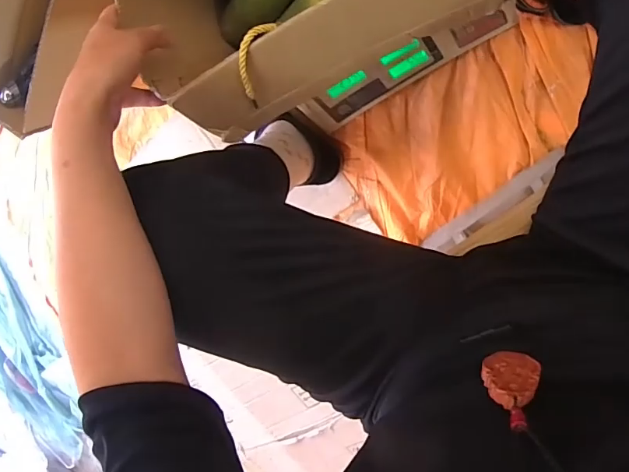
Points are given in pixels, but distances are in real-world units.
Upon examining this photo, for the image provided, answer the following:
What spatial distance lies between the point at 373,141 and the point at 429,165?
91mm

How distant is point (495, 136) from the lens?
645 millimetres

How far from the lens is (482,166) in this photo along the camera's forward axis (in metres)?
0.67

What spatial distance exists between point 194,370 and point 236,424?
147 mm

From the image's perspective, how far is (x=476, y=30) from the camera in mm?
580

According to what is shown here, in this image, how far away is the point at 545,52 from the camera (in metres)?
0.57

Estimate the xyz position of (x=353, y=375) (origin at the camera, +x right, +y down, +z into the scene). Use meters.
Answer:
(0.030, 0.122, 0.409)

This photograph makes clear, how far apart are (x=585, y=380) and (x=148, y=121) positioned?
78.3 cm

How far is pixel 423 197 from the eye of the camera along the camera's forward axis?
0.70m

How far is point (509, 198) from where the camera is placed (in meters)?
0.63

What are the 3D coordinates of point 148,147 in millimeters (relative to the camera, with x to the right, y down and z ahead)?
(-301, -148, 803)

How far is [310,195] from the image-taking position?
74.7 cm

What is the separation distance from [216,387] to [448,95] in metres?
0.72

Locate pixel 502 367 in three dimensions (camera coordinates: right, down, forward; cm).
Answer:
(10.7, 7.9, 25.8)

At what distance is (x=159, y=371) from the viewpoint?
0.30m

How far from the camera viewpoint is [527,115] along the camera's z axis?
0.62m
